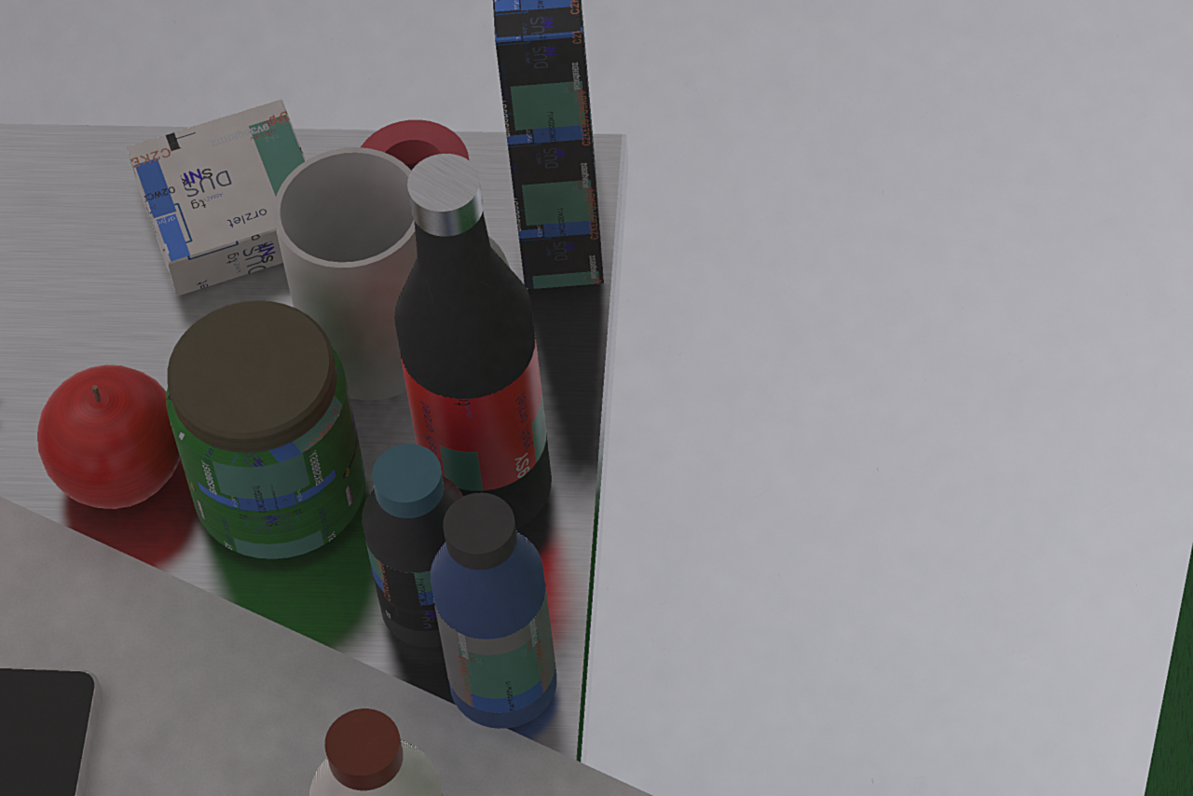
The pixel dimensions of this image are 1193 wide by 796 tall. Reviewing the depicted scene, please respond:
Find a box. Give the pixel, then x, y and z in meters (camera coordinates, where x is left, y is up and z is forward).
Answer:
(217, 193), at (0.186, 0.101, 1.605)

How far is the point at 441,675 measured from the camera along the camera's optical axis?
1.480 m

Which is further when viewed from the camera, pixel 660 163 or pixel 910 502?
pixel 660 163

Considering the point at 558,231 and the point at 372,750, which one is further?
the point at 558,231

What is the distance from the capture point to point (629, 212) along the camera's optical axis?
2711 mm

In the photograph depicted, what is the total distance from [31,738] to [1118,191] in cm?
144.8

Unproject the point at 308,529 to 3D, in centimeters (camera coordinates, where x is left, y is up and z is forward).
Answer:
(13.2, -6.1, 149.9)

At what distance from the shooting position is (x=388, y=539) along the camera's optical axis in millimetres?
1421

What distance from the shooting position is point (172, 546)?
152.5cm

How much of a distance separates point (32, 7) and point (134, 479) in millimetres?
1449

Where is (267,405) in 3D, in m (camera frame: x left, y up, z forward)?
(0.145, -0.003, 1.440)

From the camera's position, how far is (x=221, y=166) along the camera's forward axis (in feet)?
5.295

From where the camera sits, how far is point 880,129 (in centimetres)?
274.6

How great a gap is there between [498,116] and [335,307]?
1.287 m

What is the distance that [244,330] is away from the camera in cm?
146.3

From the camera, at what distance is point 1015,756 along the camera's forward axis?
2413mm

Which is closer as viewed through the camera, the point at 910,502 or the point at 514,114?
the point at 514,114

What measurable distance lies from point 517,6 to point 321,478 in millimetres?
230
